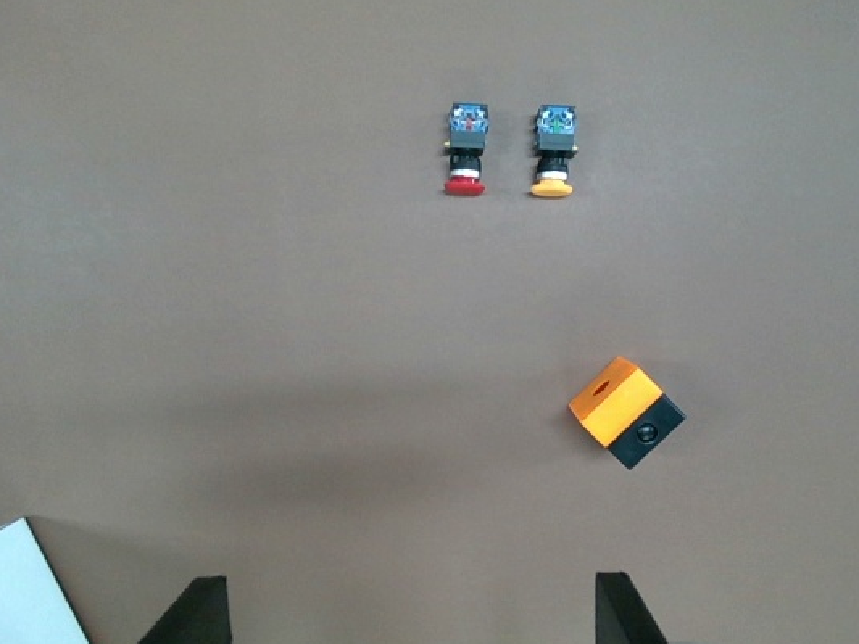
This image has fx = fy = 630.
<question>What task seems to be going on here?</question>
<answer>A robot gripper seems to be getting ready to pick up or assemble push-button parts and their housing.</answer>
<question>How far apart sideways are the gripper tips and the orange block @ (627, 411), and in what direction?</question>
<answer>17.0 centimetres right</answer>
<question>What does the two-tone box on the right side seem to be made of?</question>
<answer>Hard plastic</answer>
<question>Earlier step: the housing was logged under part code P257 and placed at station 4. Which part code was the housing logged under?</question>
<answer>P257</answer>
<question>The orange block @ (627, 411) — how far ahead of the fingertips along the approach axis?</question>
<answer>39.1 centimetres</answer>
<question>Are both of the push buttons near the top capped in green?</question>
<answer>No, one is red and one is yellow.</answer>
